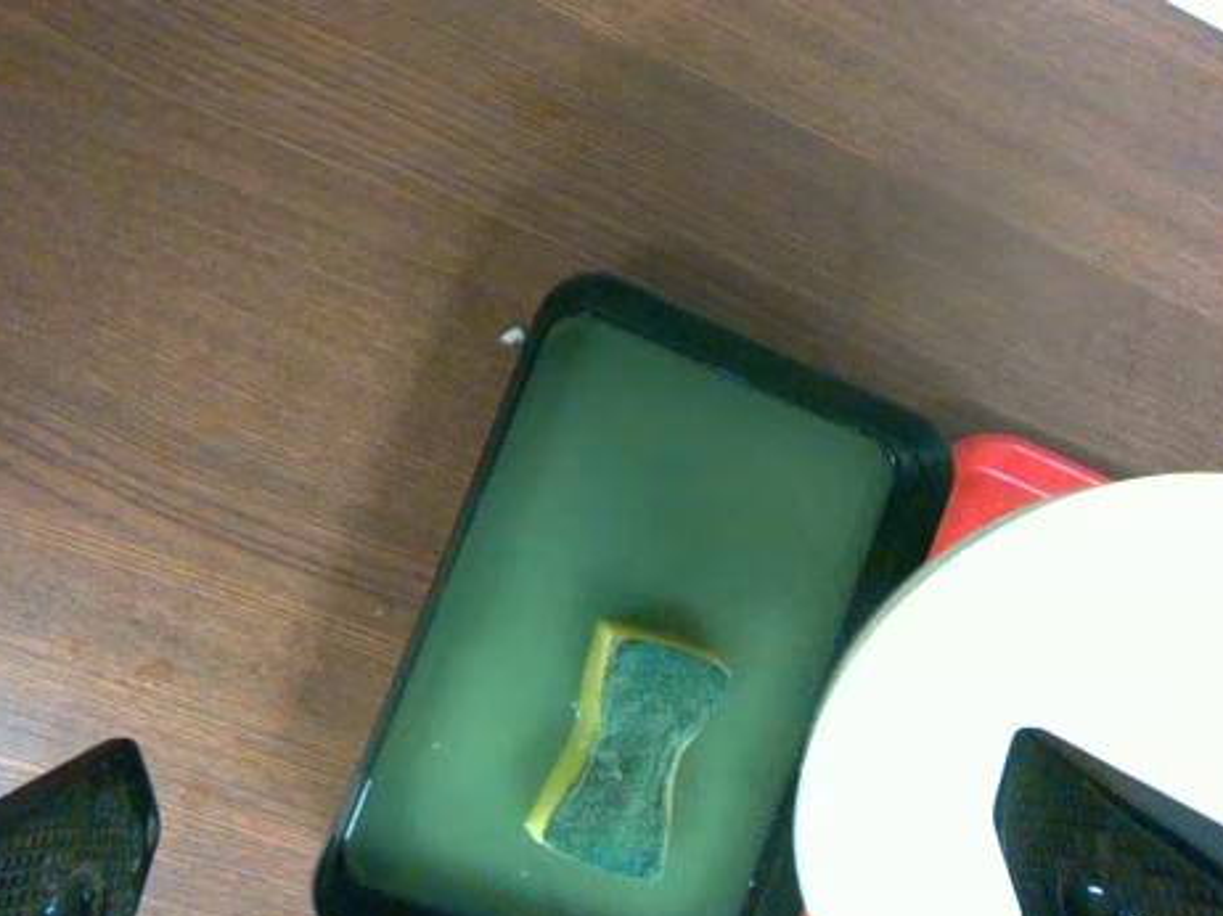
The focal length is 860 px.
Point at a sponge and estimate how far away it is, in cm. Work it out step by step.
Location: (652, 684)
Edges: (588, 861), (668, 643)
Size in pixels = sqrt((668 - 588)^2 + (861 - 643)^2) = 232 px
Physical size: about 9.2 cm
Depth = focal length * physical size / size in pixels = 860 * 9.2 / 232 = 34.1 cm
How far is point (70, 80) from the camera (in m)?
0.34
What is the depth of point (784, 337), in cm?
39.1
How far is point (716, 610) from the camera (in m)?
0.38
